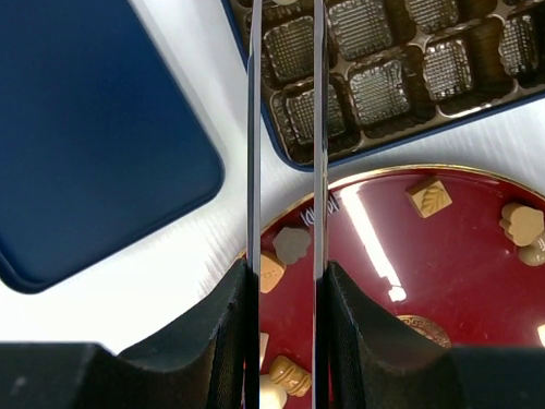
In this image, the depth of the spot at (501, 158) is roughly 28 cm.
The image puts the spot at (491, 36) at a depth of 24 cm.
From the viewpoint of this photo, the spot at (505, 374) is 3 cm away.
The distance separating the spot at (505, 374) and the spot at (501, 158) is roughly 29 cm.
